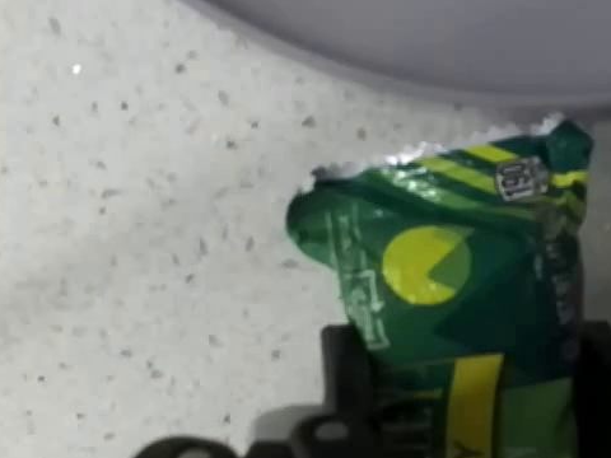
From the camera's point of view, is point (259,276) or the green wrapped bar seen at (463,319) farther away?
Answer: Point (259,276) is the more distant one.
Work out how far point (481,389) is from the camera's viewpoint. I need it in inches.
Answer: I'd say 6.2 inches.
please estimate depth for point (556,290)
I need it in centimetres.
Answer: Around 15.6 centimetres.
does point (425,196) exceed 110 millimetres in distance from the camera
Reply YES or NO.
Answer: YES
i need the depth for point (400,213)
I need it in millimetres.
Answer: Close to 158 millimetres.
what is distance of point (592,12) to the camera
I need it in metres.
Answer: Around 0.188 metres.
